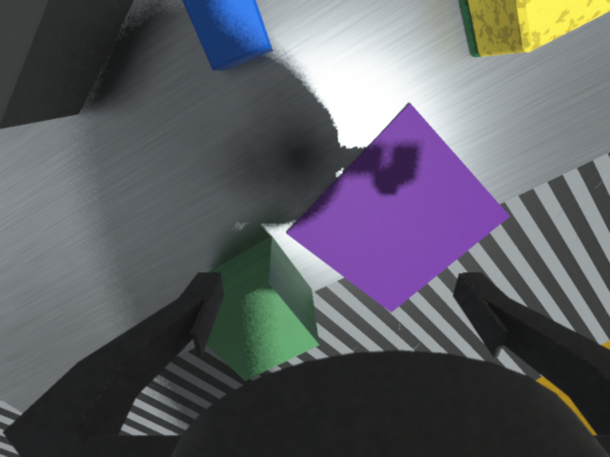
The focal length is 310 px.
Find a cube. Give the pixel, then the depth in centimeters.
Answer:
(229, 30), 12.4 centimeters

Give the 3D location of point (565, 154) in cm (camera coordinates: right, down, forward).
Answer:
(15.7, -4.4, 18.5)

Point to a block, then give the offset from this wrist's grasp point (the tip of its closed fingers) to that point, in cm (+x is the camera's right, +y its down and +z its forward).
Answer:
(262, 311), offset (-3.6, 2.0, 3.3)

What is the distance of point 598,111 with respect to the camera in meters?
0.175

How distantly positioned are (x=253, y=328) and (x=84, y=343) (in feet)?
0.494

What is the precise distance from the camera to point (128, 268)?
0.200 metres

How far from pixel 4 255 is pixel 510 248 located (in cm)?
32.9

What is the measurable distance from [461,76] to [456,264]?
0.396 ft

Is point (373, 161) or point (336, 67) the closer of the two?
point (336, 67)

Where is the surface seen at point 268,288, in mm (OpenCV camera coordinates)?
(-18, 30, 153)

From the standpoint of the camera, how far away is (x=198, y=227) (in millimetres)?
191

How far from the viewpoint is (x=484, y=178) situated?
0.619 ft

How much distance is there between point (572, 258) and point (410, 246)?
12.3cm

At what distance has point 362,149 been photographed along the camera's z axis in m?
0.176

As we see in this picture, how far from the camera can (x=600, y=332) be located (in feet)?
0.844

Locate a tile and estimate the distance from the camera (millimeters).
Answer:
(398,212), 193 millimeters

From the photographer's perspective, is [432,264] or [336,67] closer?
[336,67]

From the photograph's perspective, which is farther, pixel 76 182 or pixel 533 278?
pixel 533 278

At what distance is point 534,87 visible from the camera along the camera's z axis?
0.167 m

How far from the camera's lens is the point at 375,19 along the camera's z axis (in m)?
0.148
